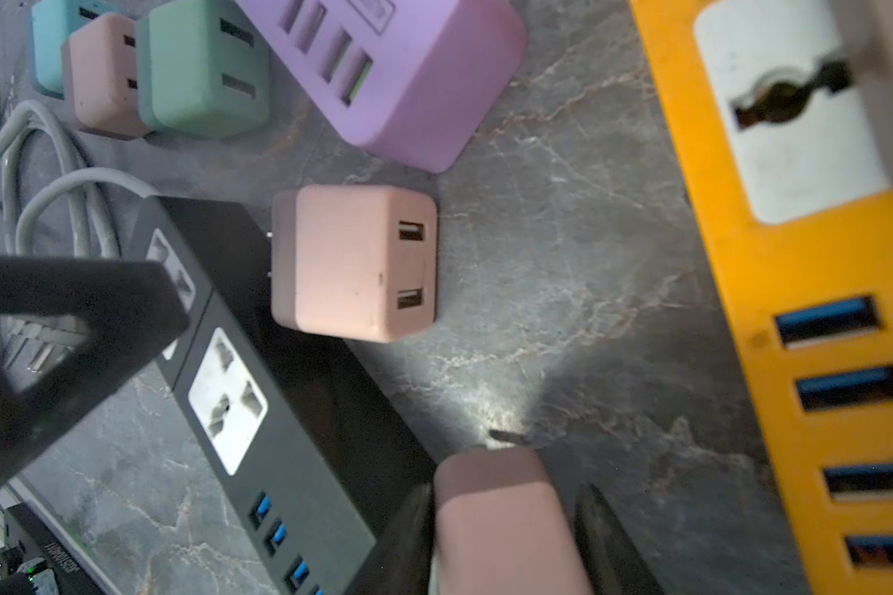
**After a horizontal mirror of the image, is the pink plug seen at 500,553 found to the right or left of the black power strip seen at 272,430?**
left

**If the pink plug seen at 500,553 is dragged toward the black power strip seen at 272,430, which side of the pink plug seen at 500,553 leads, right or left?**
left

